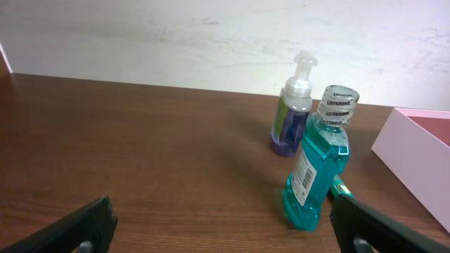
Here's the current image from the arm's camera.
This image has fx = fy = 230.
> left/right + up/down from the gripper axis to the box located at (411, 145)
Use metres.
right by 0.296; down by 0.111
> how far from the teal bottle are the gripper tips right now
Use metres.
0.162
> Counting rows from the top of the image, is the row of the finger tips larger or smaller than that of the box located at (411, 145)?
larger
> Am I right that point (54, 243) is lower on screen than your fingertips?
yes
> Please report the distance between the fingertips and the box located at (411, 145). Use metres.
0.396
